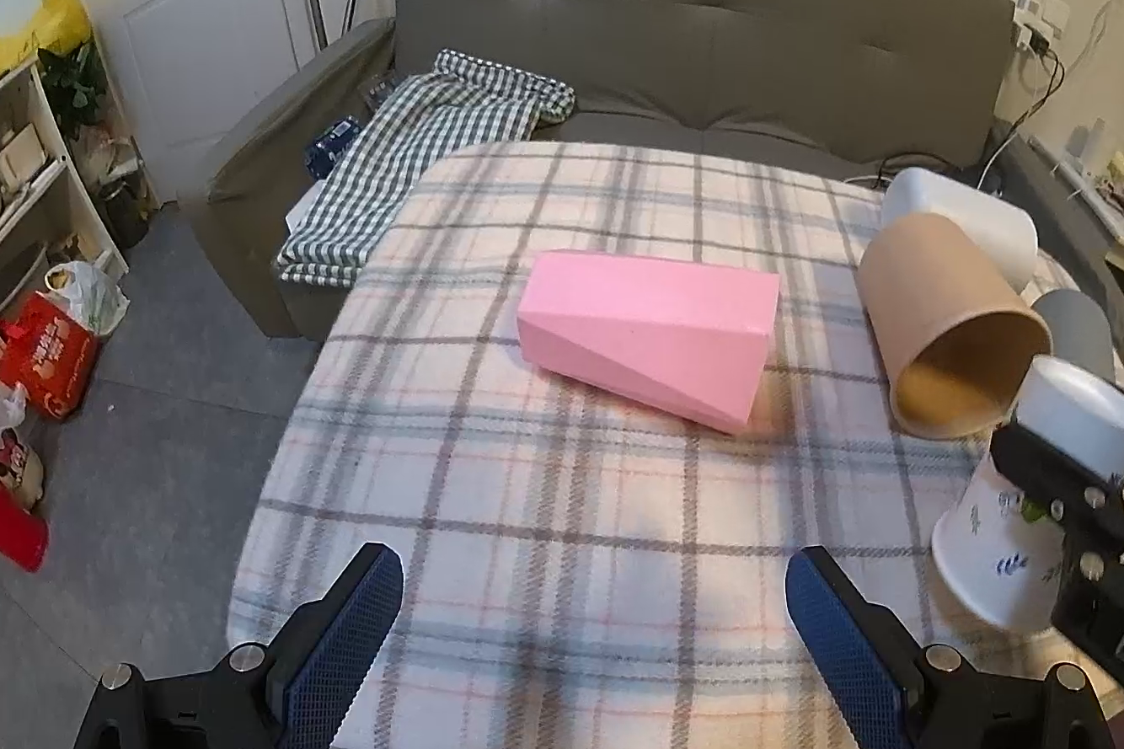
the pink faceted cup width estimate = 5.5 centimeters
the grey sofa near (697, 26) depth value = 67.9 centimeters
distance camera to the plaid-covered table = 19.3 centimeters
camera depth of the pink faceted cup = 18.1 centimeters
